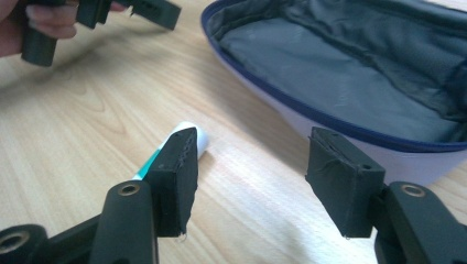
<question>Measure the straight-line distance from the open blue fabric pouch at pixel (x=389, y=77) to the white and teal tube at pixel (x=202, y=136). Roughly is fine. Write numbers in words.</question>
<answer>sixteen centimetres</answer>
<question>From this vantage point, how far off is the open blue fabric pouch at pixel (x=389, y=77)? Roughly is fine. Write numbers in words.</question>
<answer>nineteen centimetres</answer>
